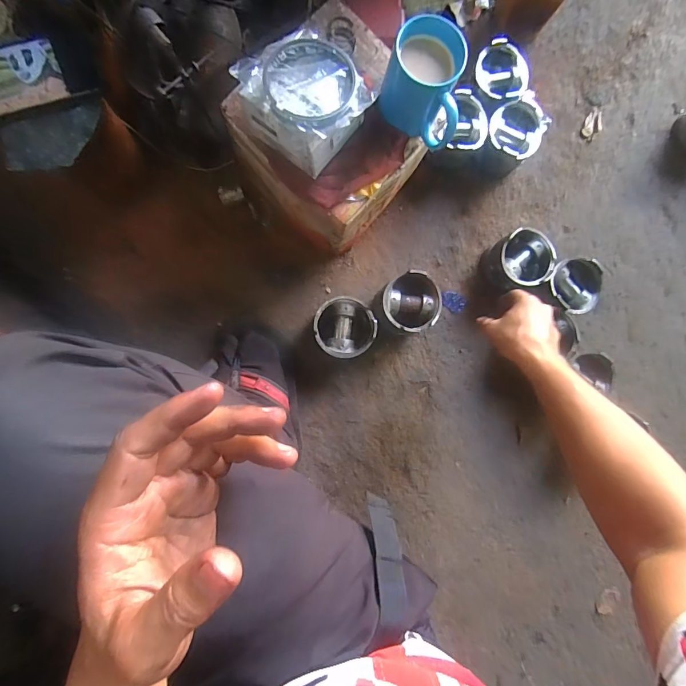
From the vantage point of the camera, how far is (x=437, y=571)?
0.682 metres

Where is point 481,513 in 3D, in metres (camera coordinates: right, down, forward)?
(0.246, 0.302, 0.696)

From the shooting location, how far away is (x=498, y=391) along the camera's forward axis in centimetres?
71.6

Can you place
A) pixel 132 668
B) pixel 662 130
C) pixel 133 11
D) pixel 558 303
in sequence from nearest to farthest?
pixel 132 668 → pixel 133 11 → pixel 558 303 → pixel 662 130

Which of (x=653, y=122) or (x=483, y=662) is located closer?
(x=483, y=662)

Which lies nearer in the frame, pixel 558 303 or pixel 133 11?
pixel 133 11

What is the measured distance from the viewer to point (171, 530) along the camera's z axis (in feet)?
0.684

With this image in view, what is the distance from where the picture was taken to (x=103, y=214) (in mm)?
622

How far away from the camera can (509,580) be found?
69.7cm

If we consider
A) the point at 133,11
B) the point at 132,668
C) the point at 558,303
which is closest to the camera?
the point at 132,668

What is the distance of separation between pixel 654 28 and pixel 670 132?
0.213m

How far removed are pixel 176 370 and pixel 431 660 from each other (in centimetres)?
31.9

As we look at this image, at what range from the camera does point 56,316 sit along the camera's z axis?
585 millimetres

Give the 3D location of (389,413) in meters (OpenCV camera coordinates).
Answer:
(0.081, 0.122, 0.685)

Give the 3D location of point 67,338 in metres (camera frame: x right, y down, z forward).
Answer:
(-0.183, -0.003, 0.261)

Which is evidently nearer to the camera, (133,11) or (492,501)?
(133,11)

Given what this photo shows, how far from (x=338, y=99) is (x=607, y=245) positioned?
0.606 meters

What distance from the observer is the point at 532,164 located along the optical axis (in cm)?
73.6

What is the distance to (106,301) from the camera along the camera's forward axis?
0.621m

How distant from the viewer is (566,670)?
27.48 inches

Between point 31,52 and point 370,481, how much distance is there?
71.5 cm

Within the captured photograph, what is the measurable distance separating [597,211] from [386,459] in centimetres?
61.7

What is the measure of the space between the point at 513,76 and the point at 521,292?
1.300 feet
